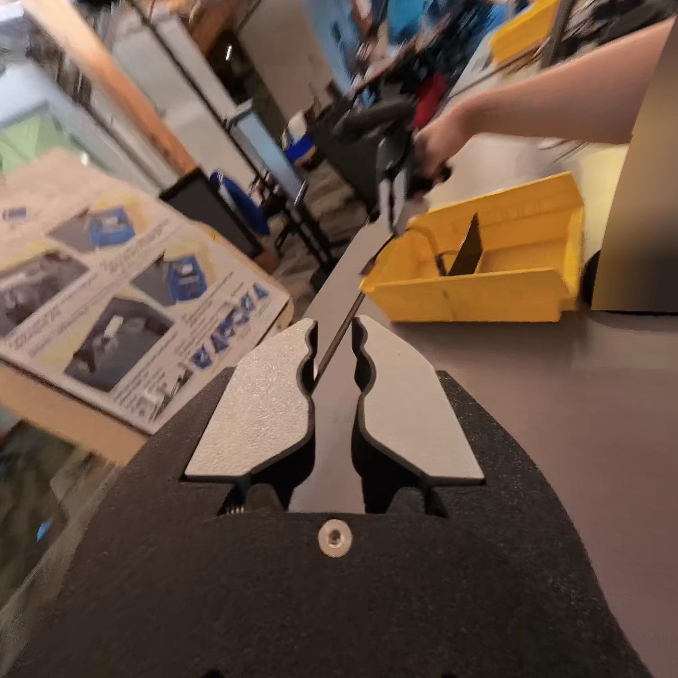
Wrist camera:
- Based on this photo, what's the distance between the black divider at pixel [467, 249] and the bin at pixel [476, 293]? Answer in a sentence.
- A string stretched from the black divider at pixel [467, 249] to the bin at pixel [476, 293] would measure 4.8 in.
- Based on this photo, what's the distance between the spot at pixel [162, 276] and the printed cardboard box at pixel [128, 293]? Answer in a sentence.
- A string stretched from the spot at pixel [162, 276] to the printed cardboard box at pixel [128, 293] would measure 2.0 in.
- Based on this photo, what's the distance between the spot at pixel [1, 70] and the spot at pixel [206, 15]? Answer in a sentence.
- A string stretched from the spot at pixel [1, 70] to the spot at pixel [206, 15] would measure 163.9 in.
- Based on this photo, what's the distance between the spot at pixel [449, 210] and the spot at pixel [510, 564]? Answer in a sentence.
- A string stretched from the spot at pixel [449, 210] to the spot at pixel [510, 564] would measure 23.0 in.
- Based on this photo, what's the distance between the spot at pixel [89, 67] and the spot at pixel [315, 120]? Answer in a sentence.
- A string stretched from the spot at pixel [89, 67] to the spot at pixel [315, 120] would measure 66.9 in.
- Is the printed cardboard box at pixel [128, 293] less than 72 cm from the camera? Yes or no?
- yes
